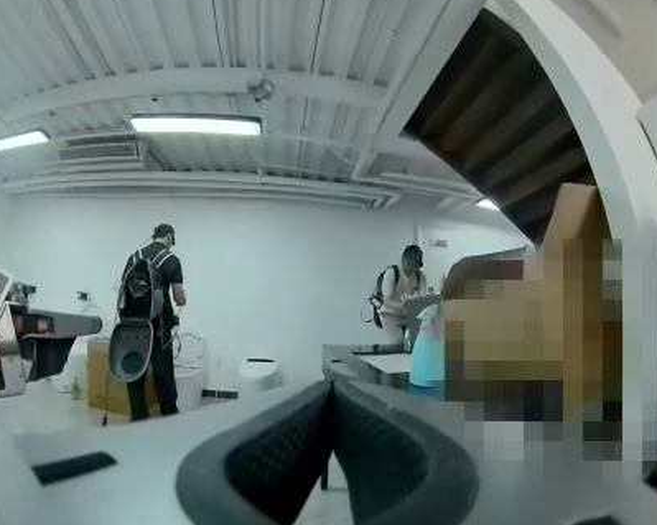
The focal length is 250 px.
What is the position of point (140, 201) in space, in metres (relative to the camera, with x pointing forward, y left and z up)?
(2.872, 2.557, 0.827)

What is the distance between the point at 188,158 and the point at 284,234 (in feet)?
5.228

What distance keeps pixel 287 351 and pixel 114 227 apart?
284.7cm

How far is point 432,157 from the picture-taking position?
94.52 inches

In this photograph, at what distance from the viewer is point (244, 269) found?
2.957 m

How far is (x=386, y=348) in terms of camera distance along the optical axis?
1258 millimetres

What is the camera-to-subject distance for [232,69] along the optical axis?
5.325 feet

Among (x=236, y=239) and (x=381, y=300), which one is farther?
(x=236, y=239)

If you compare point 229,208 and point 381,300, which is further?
point 229,208

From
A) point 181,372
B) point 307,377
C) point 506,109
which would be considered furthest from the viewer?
point 307,377

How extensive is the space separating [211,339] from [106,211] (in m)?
2.362

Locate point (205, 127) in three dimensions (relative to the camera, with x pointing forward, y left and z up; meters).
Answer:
(1.842, 1.056, 1.151)

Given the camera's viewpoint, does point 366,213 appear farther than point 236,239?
Yes

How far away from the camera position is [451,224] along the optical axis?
355.3 cm

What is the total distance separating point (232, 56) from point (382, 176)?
1.956 meters

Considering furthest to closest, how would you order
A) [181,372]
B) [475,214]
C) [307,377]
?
[475,214] > [307,377] > [181,372]

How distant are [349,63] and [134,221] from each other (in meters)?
3.172

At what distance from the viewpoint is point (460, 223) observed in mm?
3584

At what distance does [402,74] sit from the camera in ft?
4.835

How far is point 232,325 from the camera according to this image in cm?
279.0

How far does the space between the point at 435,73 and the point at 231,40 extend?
1.500 m

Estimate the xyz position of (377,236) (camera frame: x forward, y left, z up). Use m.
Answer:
(3.323, -0.672, 0.360)

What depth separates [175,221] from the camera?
2920 mm
